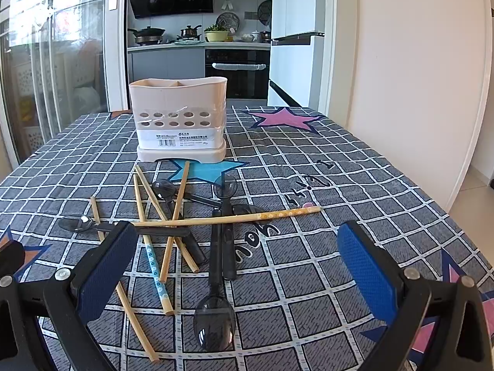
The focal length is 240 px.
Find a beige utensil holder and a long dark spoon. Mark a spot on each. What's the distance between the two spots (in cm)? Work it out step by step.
Beige utensil holder: at (180, 117), depth ≈ 35.3 cm
Long dark spoon: at (215, 318), depth ≈ 15.1 cm
Difference across the image ≈ 19.5 cm
Depth difference = 35.3 - 15.1 = 20.2 cm
Straight-line distance = √(difference across the image² + depth difference²) = √(19.5² + 20.2²) = 28.1 cm
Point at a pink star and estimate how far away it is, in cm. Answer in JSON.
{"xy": [281, 117], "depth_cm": 63.0}
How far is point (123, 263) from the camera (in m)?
0.09
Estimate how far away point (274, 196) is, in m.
0.30
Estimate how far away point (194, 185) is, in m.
0.32
